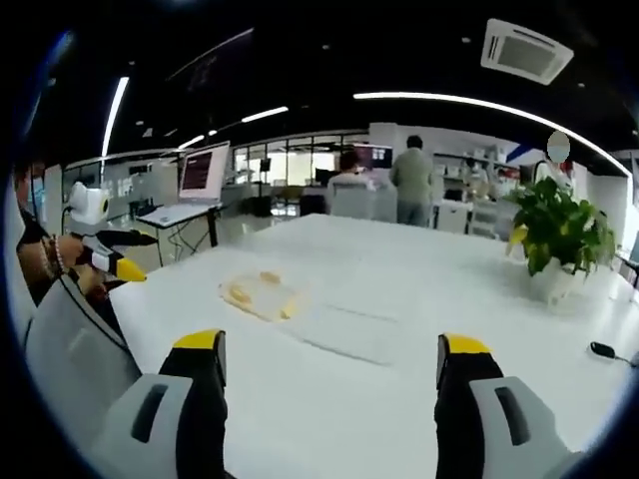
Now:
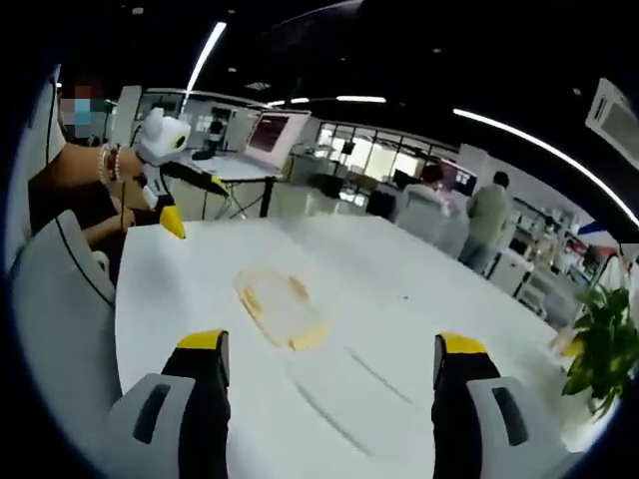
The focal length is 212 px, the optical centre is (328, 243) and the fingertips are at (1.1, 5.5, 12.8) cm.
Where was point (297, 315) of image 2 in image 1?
[277, 295]
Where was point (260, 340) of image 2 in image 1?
[257, 322]
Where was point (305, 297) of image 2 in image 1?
[278, 283]
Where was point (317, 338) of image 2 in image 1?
[300, 305]
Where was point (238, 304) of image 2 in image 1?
[227, 305]
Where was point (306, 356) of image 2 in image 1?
[297, 319]
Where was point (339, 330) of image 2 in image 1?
[315, 295]
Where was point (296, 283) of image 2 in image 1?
[268, 276]
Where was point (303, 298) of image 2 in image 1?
[276, 284]
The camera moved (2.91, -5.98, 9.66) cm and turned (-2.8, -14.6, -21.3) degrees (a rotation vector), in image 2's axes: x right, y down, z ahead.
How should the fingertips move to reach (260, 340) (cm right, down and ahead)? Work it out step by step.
Same point in image 1: (257, 322)
Lens distortion: too large to triangulate
Estimated depth ≈ 28.1 cm
Right of the camera ≈ -10.1 cm
Down from the camera ≈ 14.6 cm
From the fingertips = (right, down, depth) - fingertips = (-10.1, 14.6, 28.1) - (1.1, 5.5, 12.8) = (-11.2, 9.1, 15.3) cm
Between the fingers? no
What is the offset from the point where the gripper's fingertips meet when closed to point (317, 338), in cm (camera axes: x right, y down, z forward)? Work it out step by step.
Same point in image 1: (300, 305)
Lens distortion: too large to triangulate
Estimated depth ≈ 31.7 cm
Right of the camera ≈ -1.7 cm
Down from the camera ≈ 15.4 cm
From the fingertips = (right, down, depth) - fingertips = (-1.7, 15.4, 31.7) - (1.1, 5.5, 12.8) = (-2.8, 9.9, 18.9) cm
Between the fingers? no
